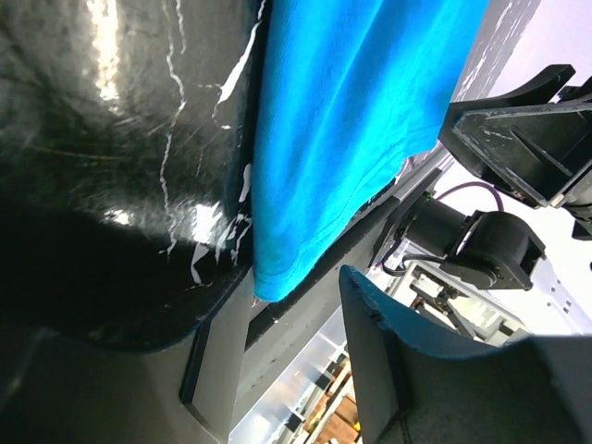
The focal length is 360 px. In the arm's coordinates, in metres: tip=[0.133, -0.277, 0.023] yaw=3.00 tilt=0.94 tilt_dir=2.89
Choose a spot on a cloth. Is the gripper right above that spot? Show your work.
Cloth: at (361, 73)
Going straight down, the gripper lands at: (291, 271)
Error right in the picture ≈ 0.046 m
Error up in the picture ≈ 0.064 m
Picture right, in the arm's axes = (cos(yaw), sin(yaw)) = (cos(3.00), sin(3.00)) = (-0.990, 0.141)
Picture up, in the arm's axes = (-sin(yaw), cos(yaw)) = (-0.141, -0.990)
Move = error right × picture right + error up × picture up = 0.046 × (-0.990, 0.141) + 0.064 × (-0.141, -0.990) = (-0.055, -0.057) m
Goal = tip + move = (0.133, -0.277) + (-0.055, -0.057) = (0.078, -0.334) m
Distance to move = √((-0.055)² + (-0.057)²) = 0.079 m
Lined up (within 0.02 m)? 0.079 ≥ 0.02, so no
